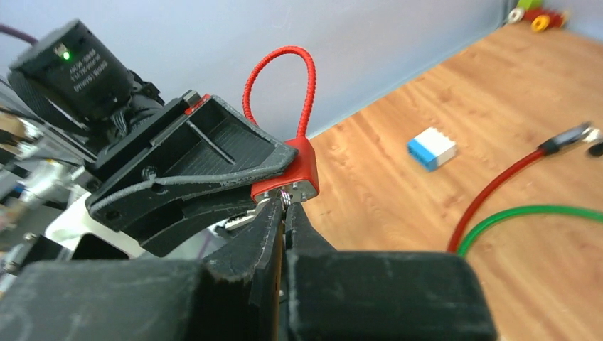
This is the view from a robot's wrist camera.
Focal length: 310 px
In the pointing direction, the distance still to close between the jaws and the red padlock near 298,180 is 8 mm.
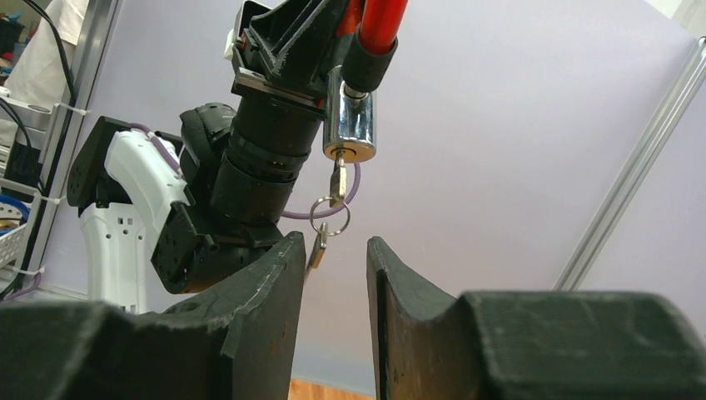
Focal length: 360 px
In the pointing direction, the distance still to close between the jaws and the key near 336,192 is 17 mm.
